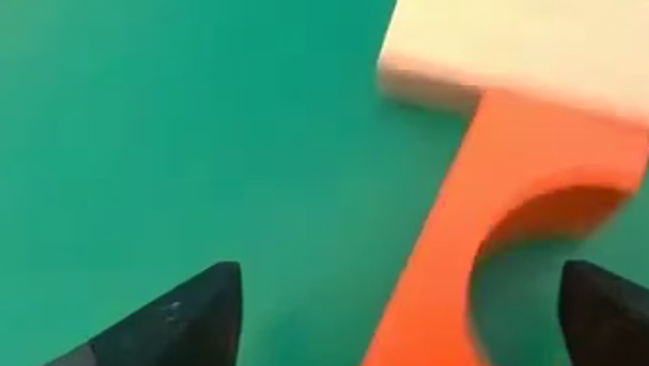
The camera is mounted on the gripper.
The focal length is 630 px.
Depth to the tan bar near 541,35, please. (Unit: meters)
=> 0.114 meters.
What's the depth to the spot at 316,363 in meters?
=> 0.121 meters.
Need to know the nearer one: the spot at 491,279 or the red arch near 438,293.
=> The red arch near 438,293.
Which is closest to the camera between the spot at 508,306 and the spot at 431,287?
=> The spot at 431,287.
